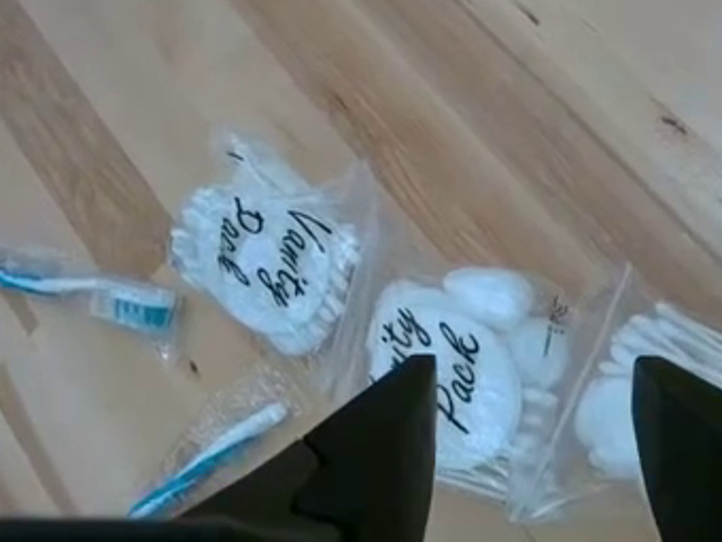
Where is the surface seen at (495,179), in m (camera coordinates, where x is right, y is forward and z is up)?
(0.056, 0.278, 0.038)

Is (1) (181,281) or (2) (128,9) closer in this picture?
(1) (181,281)

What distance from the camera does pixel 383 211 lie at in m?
0.30

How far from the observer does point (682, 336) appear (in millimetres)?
230

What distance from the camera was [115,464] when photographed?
0.34 metres

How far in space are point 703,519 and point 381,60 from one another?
0.26 m

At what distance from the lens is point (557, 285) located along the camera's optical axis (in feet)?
0.86

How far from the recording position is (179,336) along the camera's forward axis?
33.4 centimetres

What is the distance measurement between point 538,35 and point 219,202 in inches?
5.80

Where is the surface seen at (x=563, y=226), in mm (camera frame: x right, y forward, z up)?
(81, 264, 18)

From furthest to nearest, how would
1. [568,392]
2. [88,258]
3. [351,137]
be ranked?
[88,258], [351,137], [568,392]

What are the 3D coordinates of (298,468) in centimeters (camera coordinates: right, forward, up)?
(-0.6, 7.1, -2.0)

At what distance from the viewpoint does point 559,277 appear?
0.860 ft

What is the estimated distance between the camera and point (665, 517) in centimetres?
8.6

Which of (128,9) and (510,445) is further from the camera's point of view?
(128,9)

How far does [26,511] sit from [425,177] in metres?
0.25

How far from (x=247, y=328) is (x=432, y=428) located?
0.750 ft

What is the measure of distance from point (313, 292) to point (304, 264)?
0.038 ft

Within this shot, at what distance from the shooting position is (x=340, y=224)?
0.28m

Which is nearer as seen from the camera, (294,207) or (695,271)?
(695,271)

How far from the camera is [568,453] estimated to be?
23.6 cm

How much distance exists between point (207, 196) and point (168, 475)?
0.427 feet

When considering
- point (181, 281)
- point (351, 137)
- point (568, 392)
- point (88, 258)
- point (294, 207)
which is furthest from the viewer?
point (88, 258)
